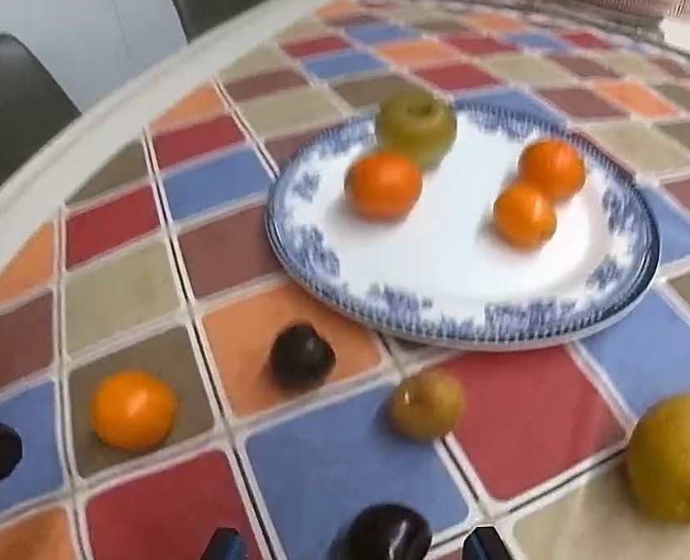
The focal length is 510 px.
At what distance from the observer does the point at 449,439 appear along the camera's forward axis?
0.18 meters

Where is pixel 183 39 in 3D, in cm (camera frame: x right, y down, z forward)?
(-40.5, -64.2, 116.9)

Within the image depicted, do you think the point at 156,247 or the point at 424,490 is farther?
the point at 156,247

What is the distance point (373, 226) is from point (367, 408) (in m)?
0.11

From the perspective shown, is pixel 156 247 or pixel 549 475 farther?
pixel 156 247

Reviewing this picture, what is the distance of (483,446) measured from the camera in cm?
18.1

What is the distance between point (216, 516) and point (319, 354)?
0.243 feet

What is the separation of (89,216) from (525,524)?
0.32m

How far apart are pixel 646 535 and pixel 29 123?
0.91m

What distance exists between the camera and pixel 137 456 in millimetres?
191

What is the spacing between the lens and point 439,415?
171mm

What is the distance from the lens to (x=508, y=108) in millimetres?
374

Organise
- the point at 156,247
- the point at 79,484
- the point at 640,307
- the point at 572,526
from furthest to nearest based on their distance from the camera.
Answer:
the point at 156,247
the point at 640,307
the point at 79,484
the point at 572,526

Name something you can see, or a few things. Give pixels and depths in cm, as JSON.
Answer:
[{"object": "blue-rimmed white plate", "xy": [430, 264], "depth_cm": 24.7}, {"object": "large yellow pear", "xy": [687, 459], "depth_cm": 13.0}]

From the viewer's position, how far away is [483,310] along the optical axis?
216mm

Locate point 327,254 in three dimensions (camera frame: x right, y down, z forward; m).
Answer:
(-0.008, -0.012, 0.249)

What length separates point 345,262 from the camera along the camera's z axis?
0.805ft

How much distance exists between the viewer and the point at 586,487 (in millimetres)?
164
